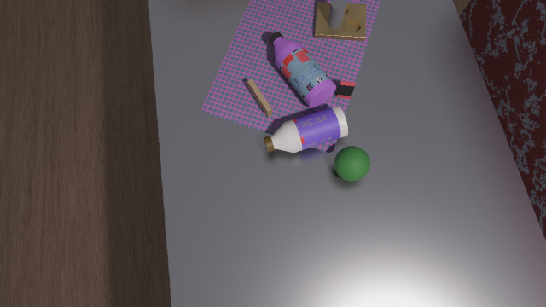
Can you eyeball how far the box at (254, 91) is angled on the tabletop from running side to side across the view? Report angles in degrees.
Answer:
59°
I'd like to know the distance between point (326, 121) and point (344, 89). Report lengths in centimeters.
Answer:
9 centimeters
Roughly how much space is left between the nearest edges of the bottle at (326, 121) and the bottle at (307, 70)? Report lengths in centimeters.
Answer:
2 centimeters
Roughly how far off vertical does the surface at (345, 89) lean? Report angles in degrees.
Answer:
2°
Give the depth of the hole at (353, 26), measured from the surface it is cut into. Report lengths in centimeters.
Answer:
1 centimeter
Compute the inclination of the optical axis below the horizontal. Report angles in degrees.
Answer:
71°
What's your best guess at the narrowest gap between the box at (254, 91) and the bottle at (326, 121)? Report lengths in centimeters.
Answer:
4 centimeters
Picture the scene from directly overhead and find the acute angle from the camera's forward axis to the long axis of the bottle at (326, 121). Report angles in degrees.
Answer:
76°
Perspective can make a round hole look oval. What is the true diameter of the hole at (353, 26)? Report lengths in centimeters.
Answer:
3 centimeters
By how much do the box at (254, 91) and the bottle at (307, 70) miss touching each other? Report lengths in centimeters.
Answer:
6 centimeters
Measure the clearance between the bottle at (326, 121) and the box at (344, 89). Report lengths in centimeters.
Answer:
4 centimeters
